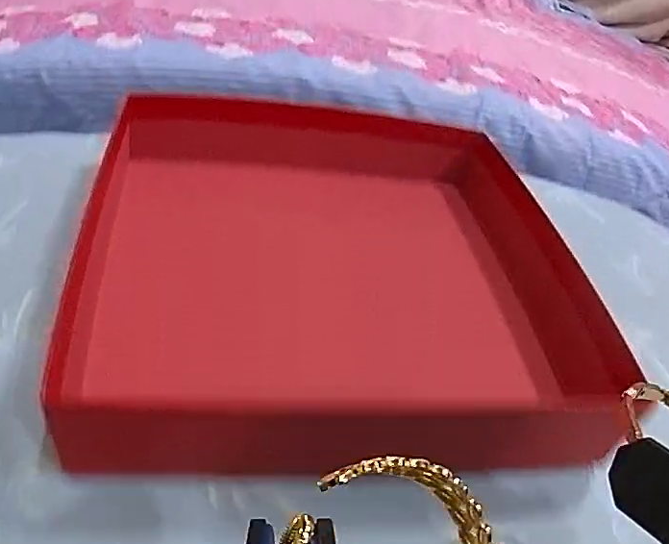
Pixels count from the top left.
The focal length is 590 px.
**Depth to pixel (645, 130), please. I need it in inches. A rough figure will do.**
23

**Measure the straight-line distance from pixel (203, 520) to pixel (580, 53). I need it in inches. A rough figure will do.**
35

**I'm trying to figure out how much farther back pixel (580, 53) is than pixel (198, 515). Any idea? I need it in inches. A rough figure will do.**
25

